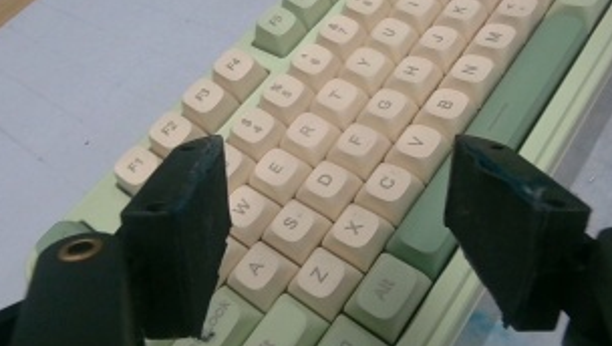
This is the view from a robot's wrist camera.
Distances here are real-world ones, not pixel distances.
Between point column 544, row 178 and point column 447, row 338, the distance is 6.3 centimetres.
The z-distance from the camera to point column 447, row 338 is 12.4 centimetres.
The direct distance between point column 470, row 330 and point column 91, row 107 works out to 23.1 centimetres.
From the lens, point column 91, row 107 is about 25.7 centimetres away.
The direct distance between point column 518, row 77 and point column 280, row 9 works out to 10.3 centimetres.
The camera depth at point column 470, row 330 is 14.0 centimetres.
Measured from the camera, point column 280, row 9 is 19.6 centimetres away.
